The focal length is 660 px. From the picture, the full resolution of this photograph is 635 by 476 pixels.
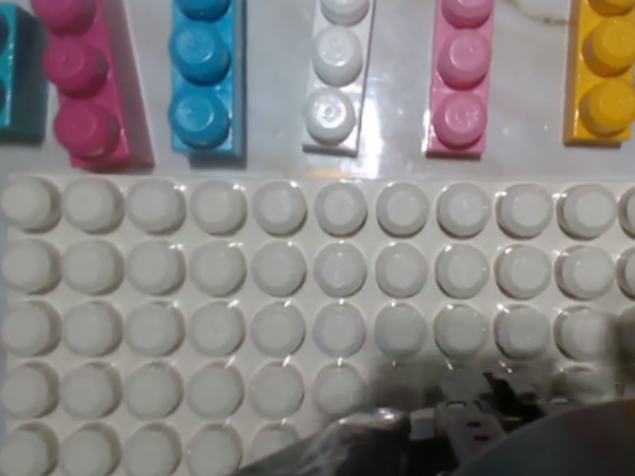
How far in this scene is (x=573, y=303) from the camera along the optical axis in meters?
0.339

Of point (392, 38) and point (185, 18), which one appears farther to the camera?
point (392, 38)

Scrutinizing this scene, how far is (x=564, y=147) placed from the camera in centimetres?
36.5

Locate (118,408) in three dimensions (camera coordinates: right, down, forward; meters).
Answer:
(-0.103, 0.089, 0.353)

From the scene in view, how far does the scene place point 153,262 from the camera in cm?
33.9

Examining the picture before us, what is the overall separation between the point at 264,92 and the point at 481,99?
12.1 cm

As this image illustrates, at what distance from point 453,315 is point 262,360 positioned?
103mm

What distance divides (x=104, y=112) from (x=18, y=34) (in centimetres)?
6.6

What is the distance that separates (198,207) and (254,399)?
0.331 feet

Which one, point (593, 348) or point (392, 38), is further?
point (392, 38)

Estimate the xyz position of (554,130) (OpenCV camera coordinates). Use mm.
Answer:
(134, -61, 365)

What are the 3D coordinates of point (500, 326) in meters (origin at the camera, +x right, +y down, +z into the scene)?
(0.095, 0.046, 0.337)

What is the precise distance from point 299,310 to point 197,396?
2.61 inches

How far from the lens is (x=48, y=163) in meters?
0.384

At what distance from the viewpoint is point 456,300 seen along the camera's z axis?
344 mm

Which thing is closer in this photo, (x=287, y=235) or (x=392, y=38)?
(x=287, y=235)

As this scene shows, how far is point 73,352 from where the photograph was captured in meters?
0.342

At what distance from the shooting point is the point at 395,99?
0.372 metres

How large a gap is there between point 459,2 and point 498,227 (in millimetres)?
117

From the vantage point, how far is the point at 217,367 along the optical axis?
1.116 feet

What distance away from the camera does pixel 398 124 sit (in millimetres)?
372
